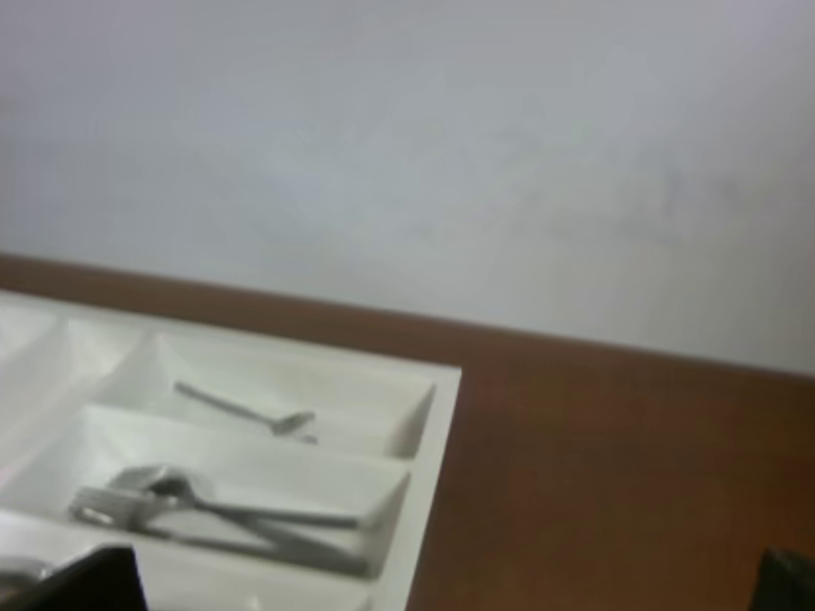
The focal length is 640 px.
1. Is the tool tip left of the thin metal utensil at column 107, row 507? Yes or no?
No.
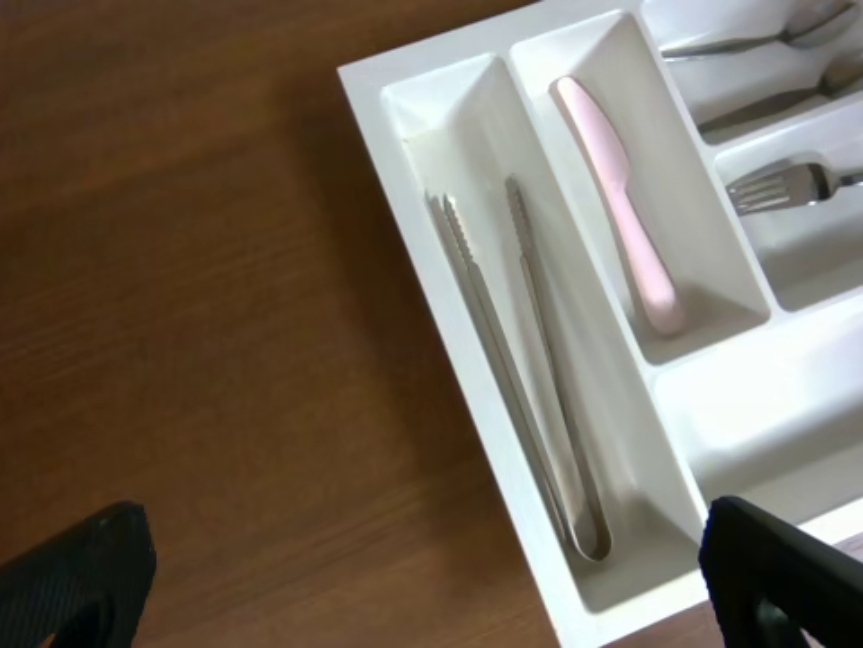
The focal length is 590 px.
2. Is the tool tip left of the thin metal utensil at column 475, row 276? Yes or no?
Yes.
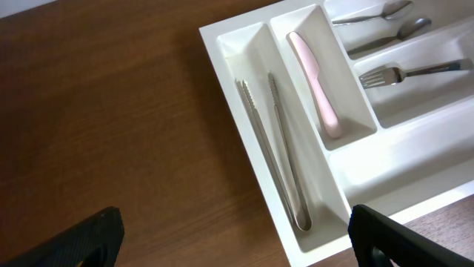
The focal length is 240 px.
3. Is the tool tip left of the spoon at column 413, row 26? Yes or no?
Yes.
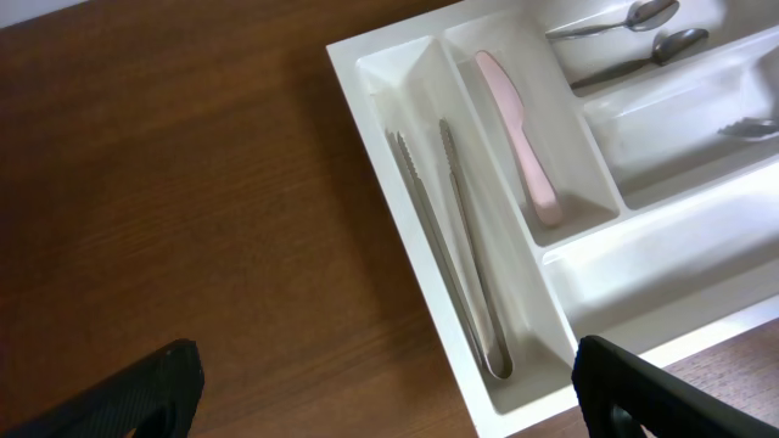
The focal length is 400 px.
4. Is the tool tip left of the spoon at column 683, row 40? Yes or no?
Yes.
